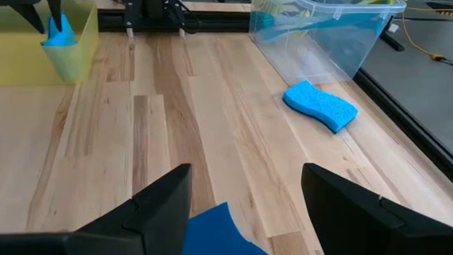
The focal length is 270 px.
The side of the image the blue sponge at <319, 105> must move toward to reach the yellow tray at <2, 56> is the left.
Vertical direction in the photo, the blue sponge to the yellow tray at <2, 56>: up.
